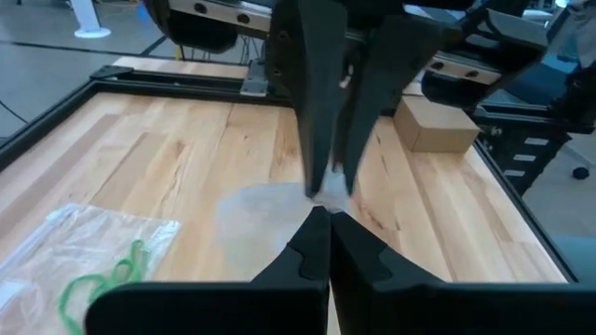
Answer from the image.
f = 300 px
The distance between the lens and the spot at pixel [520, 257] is 37 cm.
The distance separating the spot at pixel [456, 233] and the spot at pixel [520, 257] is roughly 8 cm.
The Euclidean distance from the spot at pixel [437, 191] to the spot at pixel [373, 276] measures 43 cm.
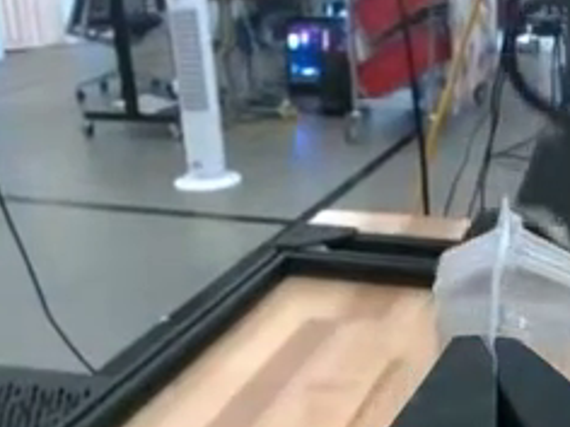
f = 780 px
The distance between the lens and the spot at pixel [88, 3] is 526 cm.
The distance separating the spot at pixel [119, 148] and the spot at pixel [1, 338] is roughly 232 cm.
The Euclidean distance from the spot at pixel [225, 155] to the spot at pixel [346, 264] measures 359 cm.
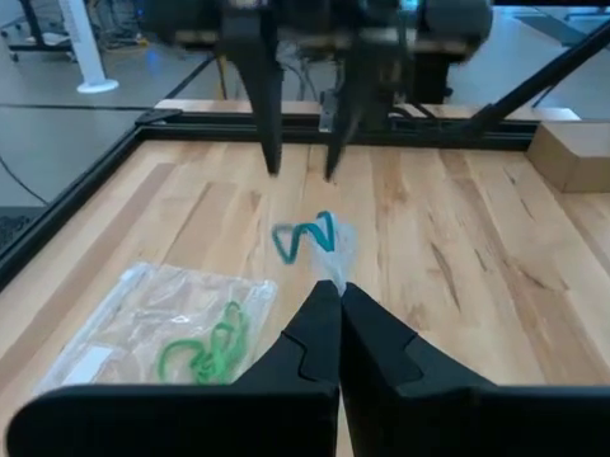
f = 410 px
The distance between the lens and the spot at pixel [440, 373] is 6 cm.
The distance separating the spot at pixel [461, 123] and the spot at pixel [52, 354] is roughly 59 cm.
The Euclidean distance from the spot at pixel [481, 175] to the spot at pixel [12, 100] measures 361 cm.
